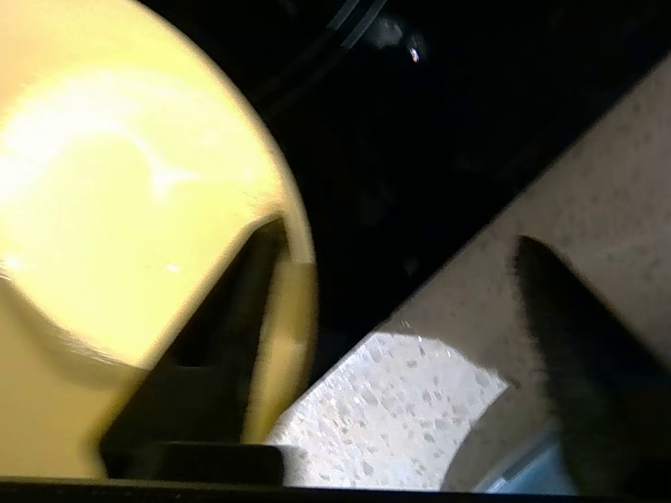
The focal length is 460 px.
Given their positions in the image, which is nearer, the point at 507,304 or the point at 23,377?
the point at 507,304

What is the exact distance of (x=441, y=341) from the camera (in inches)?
5.49

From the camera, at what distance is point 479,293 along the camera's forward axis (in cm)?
13.4

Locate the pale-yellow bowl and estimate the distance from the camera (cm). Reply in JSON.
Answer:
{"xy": [82, 209], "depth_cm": 17.1}

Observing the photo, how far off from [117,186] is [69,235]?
0.028 meters

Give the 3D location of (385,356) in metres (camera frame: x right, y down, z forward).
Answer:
(0.016, 0.033, 0.143)

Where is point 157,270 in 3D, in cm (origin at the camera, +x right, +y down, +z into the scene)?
(-6.5, 0.7, 17.0)

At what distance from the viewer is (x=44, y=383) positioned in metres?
0.179

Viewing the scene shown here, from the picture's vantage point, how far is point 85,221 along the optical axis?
0.172 m

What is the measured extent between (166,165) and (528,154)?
11.8 cm

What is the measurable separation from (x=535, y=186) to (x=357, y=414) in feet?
0.294

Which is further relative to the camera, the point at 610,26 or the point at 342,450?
the point at 342,450

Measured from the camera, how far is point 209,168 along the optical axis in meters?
0.156

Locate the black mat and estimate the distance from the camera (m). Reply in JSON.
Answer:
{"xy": [432, 139], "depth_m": 0.126}

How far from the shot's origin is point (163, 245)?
169 mm

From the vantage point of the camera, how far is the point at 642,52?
113 millimetres

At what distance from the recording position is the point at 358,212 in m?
0.134

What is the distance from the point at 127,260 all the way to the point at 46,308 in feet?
0.138
